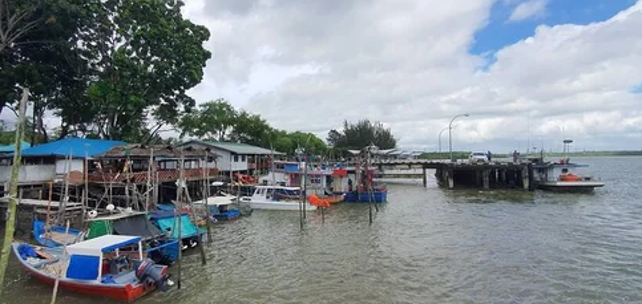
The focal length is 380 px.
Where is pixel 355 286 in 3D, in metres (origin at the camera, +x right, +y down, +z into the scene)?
(1.31, 5.24, 15.06)

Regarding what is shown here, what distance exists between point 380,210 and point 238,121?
36.9 meters

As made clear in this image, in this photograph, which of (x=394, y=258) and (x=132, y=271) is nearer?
(x=132, y=271)

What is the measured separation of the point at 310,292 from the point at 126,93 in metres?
27.2

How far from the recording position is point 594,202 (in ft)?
127

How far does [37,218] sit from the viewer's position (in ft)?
65.3

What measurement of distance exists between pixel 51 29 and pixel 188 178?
1607cm

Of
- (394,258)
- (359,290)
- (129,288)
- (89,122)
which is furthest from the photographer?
(89,122)

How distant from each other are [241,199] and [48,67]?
20.3 m

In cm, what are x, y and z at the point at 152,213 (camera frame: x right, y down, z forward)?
(-1020, 367, 2233)

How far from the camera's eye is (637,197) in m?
42.8

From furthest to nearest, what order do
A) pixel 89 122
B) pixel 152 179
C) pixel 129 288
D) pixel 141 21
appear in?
pixel 89 122 > pixel 141 21 > pixel 152 179 > pixel 129 288

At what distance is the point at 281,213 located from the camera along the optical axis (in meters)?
32.3

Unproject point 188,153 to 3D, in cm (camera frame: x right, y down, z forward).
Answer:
(-1123, 10, 3117)

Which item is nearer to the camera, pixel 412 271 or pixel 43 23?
pixel 412 271

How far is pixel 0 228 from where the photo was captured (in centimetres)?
2299

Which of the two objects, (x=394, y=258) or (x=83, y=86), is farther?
(x=83, y=86)

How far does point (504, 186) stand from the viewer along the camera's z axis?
52221mm

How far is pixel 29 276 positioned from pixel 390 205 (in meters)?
29.8

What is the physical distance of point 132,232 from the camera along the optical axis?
16.7 metres

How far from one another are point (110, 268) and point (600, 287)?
18563 mm

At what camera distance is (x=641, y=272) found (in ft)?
55.9

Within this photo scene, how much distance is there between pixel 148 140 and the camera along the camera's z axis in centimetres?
4424
